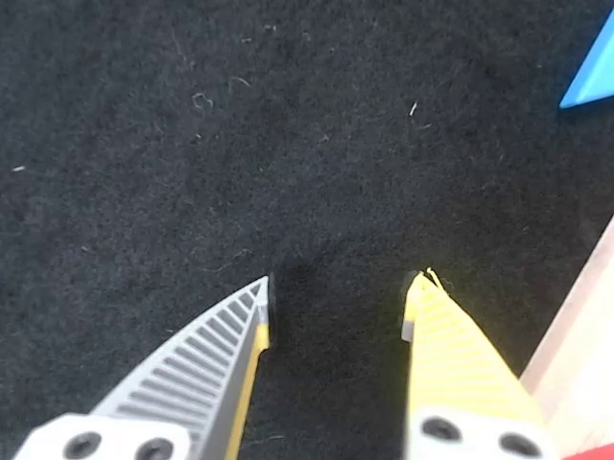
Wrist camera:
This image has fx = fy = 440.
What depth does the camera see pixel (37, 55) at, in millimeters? ~123 mm
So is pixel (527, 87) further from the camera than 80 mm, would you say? yes
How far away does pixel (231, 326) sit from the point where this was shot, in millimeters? ~102 mm
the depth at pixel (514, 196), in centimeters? ~13.2 cm
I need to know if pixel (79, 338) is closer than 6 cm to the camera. no
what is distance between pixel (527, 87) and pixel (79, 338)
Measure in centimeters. ~15.2 cm
